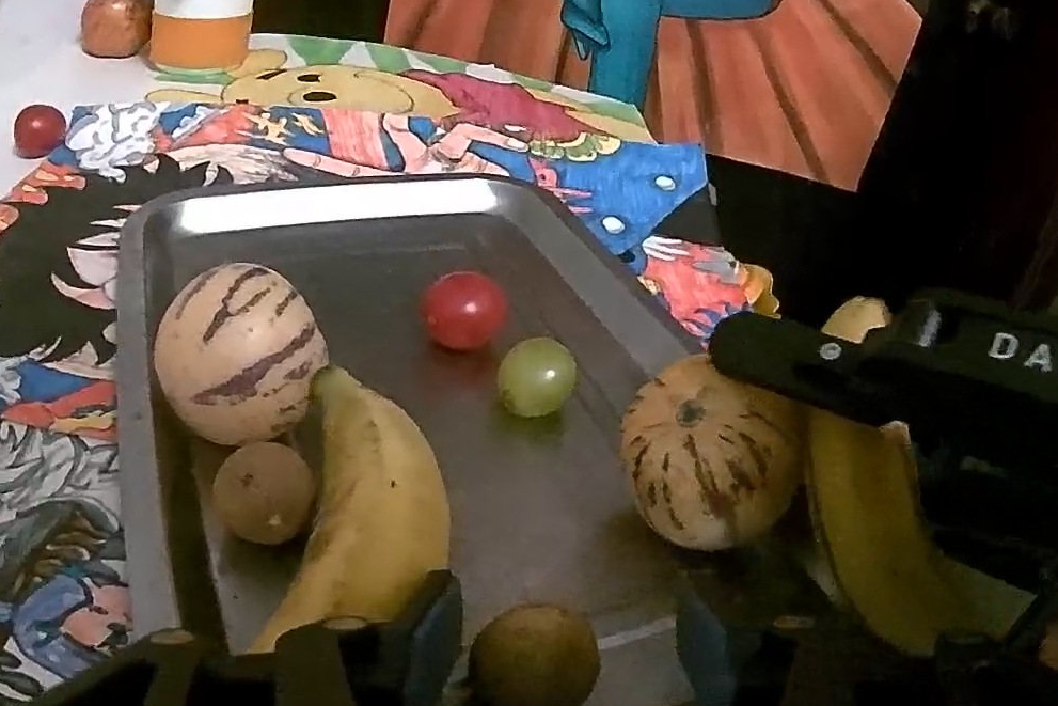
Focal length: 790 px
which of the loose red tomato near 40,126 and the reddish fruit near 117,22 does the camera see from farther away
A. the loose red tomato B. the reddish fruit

B

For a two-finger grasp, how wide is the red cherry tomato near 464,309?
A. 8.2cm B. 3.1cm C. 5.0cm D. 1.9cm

B

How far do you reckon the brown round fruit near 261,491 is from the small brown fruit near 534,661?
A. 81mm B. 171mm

A

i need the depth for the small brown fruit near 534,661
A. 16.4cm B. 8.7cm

A

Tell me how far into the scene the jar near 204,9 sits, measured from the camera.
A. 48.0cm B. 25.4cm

A

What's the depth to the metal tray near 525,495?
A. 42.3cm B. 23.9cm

B

